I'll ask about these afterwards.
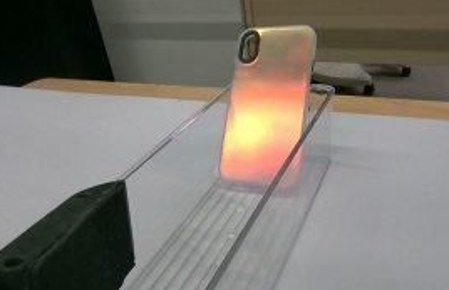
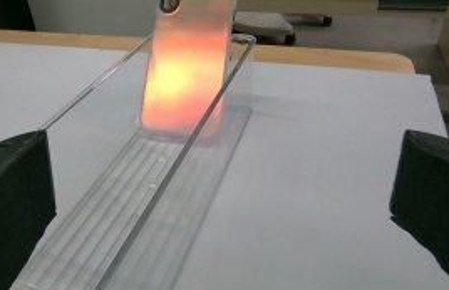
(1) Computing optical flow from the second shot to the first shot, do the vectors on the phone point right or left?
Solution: Right
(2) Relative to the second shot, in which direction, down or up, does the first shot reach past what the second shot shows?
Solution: Up
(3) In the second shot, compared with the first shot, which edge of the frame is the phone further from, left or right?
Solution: Right
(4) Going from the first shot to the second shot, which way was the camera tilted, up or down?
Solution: Down
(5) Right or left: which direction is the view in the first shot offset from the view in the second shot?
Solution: Left
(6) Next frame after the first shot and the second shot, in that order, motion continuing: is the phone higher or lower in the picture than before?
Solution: Higher
